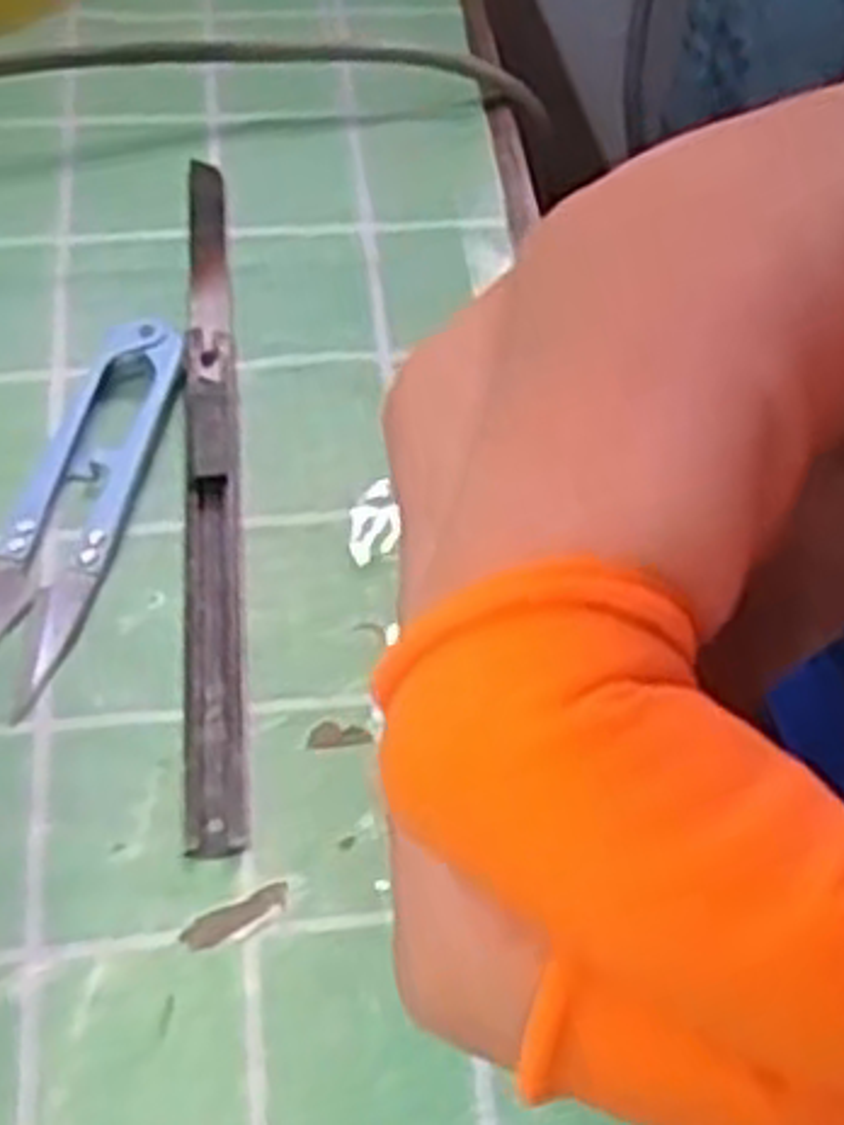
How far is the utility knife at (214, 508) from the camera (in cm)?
34.2
